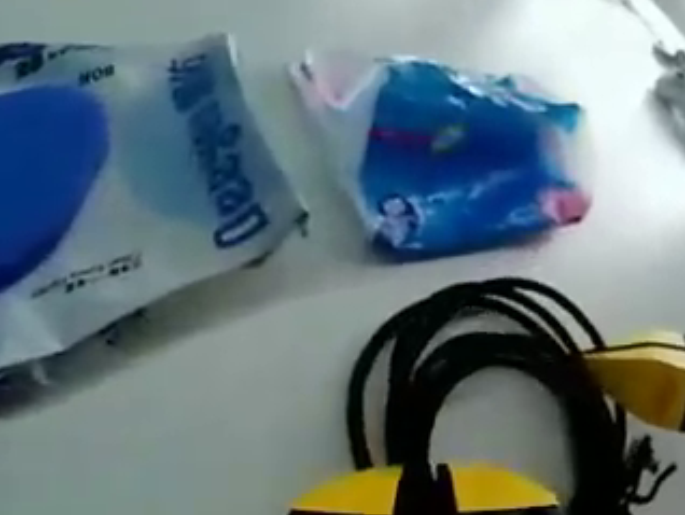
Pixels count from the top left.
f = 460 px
Pixel (158, 380) or pixel (328, 108), farther from camera? -> My answer is pixel (328, 108).
Do you think pixel (347, 91) or pixel (291, 307) is closer to the camera? -> I'd say pixel (291, 307).
What's the camera depth reading for pixel (597, 332) (inches)? A rough figure will do. -> 7 inches or so.
What distance is pixel (130, 98) from the camera at (inches)? A rough figure will do. -> Maybe 6 inches.
Pixel (130, 98) is how far from pixel (291, 307) (inches)? A rough figure will do. -> I get 4 inches.
Distance of pixel (401, 48) from the lens (inches)? A rough figure will do. -> Pixel (401, 48) sits about 9 inches away.
